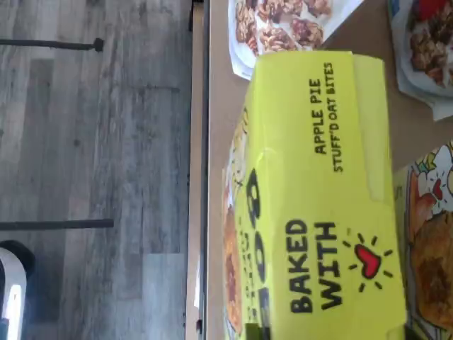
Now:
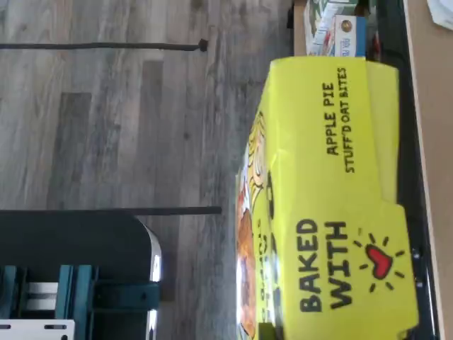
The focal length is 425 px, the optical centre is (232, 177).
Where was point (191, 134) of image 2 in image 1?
[82, 142]
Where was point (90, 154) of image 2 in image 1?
out of view
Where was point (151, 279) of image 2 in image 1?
[4, 315]
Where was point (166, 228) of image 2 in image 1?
[51, 244]
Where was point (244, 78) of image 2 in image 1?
[142, 82]
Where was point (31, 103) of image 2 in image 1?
out of view
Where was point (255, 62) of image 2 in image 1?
[154, 65]
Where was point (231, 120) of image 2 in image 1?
[127, 126]
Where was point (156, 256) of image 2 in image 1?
[15, 285]
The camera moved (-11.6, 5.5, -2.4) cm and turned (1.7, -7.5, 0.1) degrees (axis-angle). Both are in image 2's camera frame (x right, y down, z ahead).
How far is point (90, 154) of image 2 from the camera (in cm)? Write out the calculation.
Same point in image 1: out of view, so can't triangulate
Depth by eye: about 108.3 cm
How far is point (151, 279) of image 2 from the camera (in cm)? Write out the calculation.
Same point in image 1: (4, 315)
Lens distortion: small
With the camera's turn undone = (4, 315) rotated by (-1.7, 7.5, -0.1) degrees = (70, 321)
Parallax in x = 70 - 151 = -81 px
Pixels from centre = 70 - 232 = -162 px
Depth = (focal length * move right - pixels from centre * move ahead) / parallax = (425 * (-11.6) - (-162) * (-2.4)) / (-81) = (-4930 - 388.8) / (-81) = -5318.8 / (-81) = 65.7 cm
